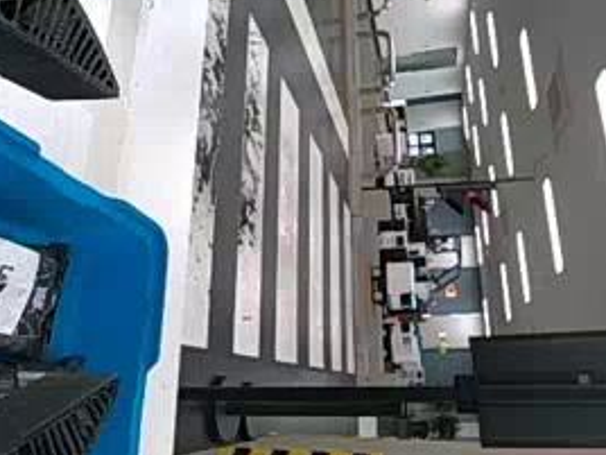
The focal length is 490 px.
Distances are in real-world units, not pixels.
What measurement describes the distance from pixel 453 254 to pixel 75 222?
36.430 feet

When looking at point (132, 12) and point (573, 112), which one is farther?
point (573, 112)

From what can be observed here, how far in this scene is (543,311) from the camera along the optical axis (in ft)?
24.156

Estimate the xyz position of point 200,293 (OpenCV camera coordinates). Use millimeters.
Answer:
(-487, 311, 2314)

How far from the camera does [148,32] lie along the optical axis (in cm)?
58.3

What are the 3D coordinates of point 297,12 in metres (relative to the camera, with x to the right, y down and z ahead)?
(-0.056, -2.079, 4.759)

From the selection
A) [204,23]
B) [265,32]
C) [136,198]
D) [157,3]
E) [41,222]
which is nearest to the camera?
[41,222]

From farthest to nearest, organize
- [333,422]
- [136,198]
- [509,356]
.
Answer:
[333,422] → [509,356] → [136,198]

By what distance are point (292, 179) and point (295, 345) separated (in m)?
1.336

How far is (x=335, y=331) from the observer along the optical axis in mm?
5416

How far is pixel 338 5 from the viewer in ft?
25.106

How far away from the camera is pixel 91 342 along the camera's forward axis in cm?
40.8

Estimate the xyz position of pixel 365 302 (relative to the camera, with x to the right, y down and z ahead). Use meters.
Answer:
(0.917, 1.107, 7.271)

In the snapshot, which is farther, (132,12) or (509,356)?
(509,356)

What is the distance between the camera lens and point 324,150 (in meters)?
5.488

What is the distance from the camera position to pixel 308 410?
92.64 inches

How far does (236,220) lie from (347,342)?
3.610 meters

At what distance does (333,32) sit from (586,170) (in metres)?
3.771

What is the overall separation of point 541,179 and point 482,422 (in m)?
6.371

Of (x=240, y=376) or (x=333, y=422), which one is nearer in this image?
(x=240, y=376)

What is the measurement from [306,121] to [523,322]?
6.205 meters

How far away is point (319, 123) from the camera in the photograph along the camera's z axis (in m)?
5.411

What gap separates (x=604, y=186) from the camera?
185.73 inches
